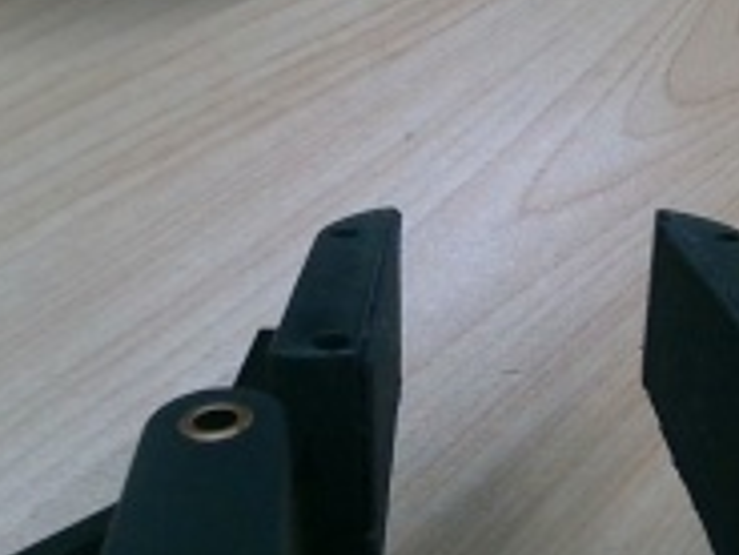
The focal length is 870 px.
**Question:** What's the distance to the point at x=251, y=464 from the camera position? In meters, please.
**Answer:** 0.066 m

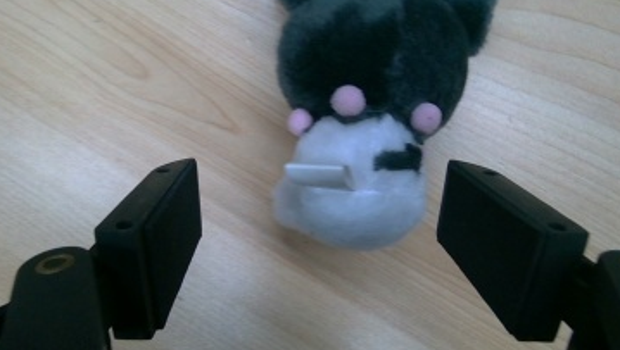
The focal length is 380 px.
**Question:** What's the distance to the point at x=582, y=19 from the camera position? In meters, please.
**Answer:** 0.176 m

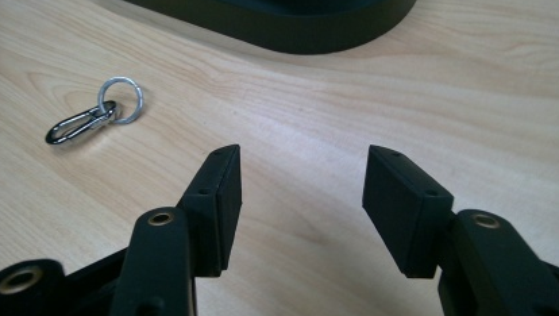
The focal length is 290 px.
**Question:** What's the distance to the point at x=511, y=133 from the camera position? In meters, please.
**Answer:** 0.152 m

